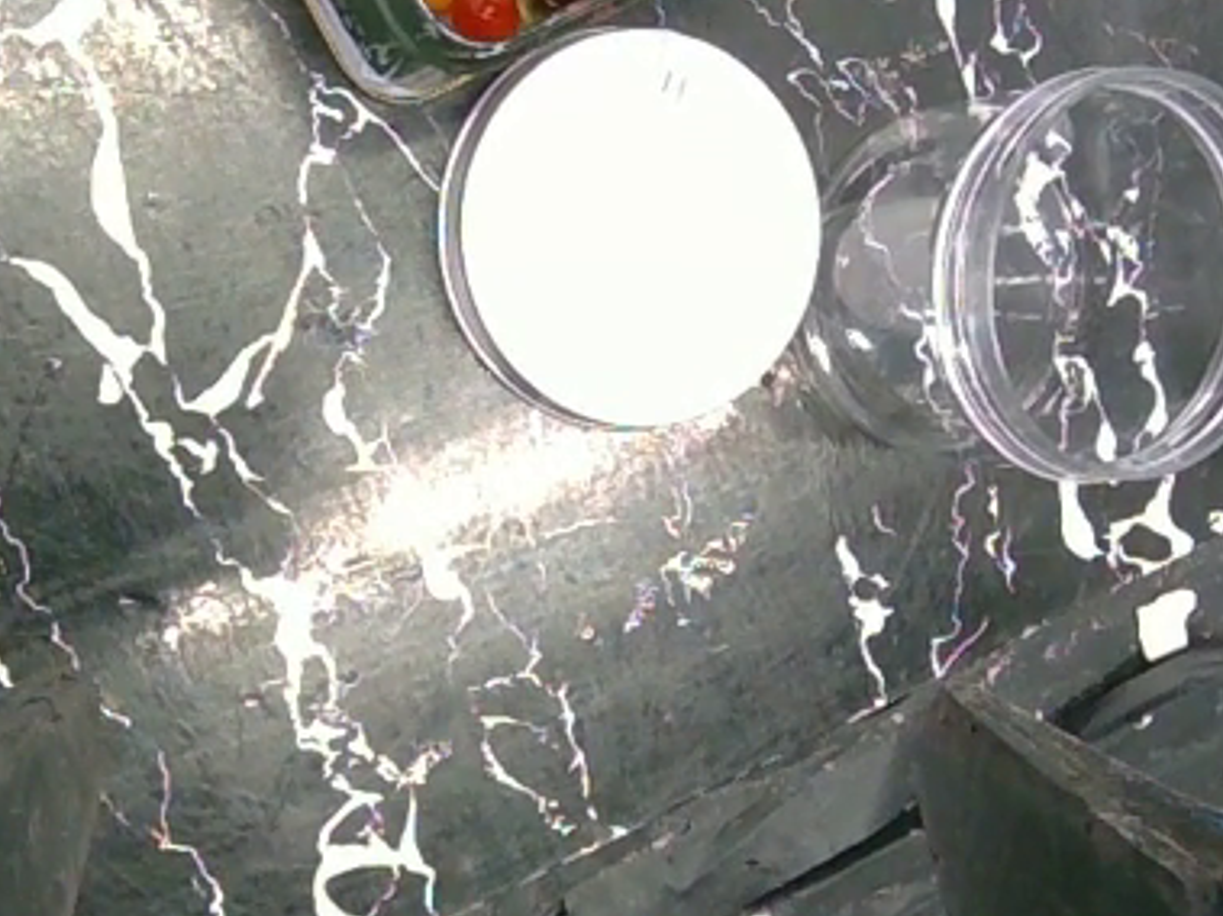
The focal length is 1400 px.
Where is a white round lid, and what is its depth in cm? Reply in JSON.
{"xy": [634, 188], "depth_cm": 28.9}
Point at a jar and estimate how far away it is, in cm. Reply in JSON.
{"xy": [1060, 237], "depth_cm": 34.0}
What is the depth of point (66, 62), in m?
0.259
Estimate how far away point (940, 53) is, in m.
0.321
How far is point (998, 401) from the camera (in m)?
0.273
